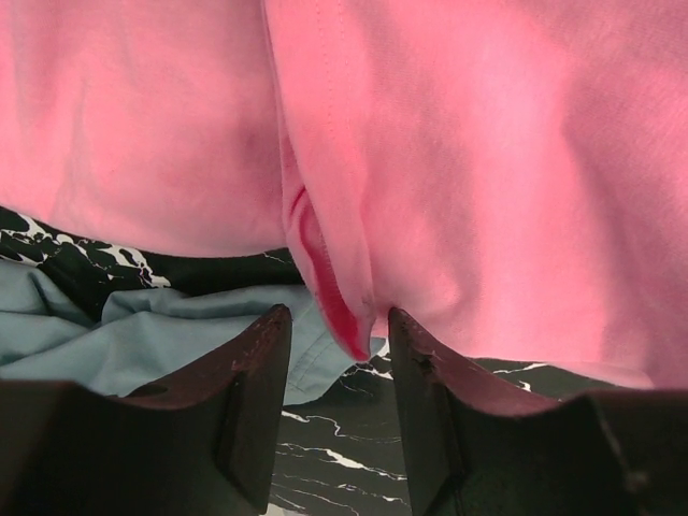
1. Which object, the point at (x=352, y=102) or the point at (x=75, y=112), has more distance to the camera?
A. the point at (x=352, y=102)
B. the point at (x=75, y=112)
B.
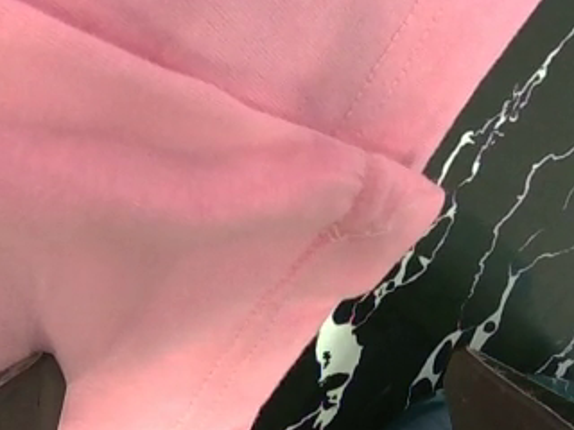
2. Which object, the point at (x=560, y=4) or the point at (x=61, y=402), has more distance to the camera?
A. the point at (x=560, y=4)
B. the point at (x=61, y=402)
A.
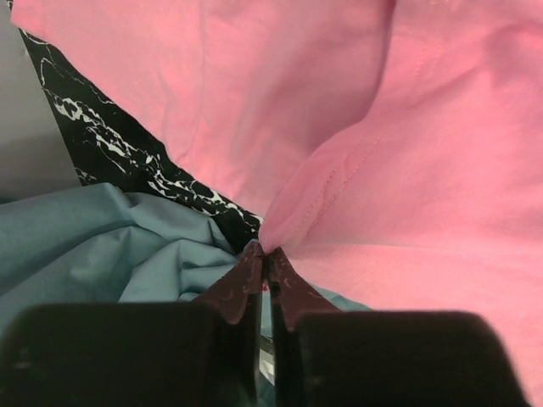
3. Which object, the point at (x=153, y=155) or the point at (x=507, y=147), has more distance to the camera?
A. the point at (x=507, y=147)
B. the point at (x=153, y=155)
B.
